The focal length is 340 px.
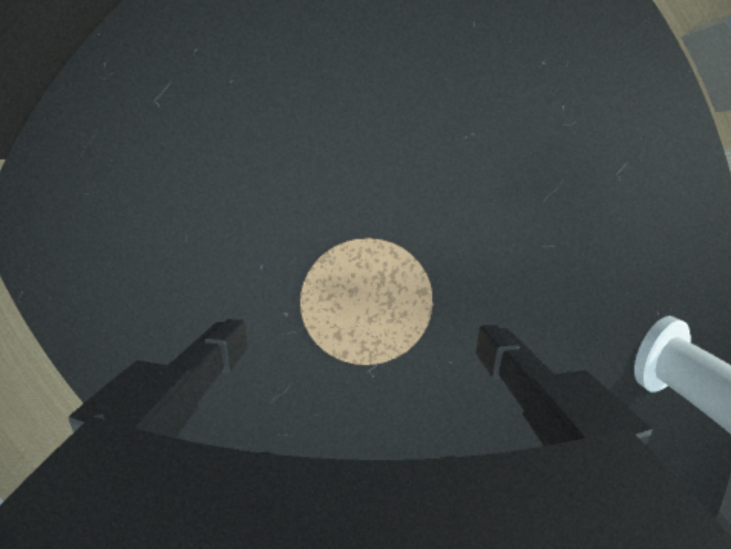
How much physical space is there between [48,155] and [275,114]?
0.246 metres

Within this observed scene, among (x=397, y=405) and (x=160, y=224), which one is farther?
(x=397, y=405)

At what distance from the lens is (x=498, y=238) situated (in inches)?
9.96

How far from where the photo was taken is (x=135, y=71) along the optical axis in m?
0.208

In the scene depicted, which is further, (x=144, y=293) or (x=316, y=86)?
(x=144, y=293)

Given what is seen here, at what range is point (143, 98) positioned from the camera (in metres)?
0.215

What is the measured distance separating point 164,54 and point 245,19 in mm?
75

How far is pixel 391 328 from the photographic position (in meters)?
0.262

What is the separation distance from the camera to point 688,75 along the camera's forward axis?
0.714 ft

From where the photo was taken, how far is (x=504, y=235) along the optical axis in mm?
253

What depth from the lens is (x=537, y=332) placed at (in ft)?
0.896

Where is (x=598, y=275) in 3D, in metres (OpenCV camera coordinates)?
(0.216, 0.001, 0.264)

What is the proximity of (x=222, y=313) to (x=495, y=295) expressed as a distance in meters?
0.222

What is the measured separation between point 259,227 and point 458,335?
0.179 metres

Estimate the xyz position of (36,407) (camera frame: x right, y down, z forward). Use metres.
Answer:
(-1.847, 0.742, 1.157)

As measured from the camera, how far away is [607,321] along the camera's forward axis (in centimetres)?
27.5
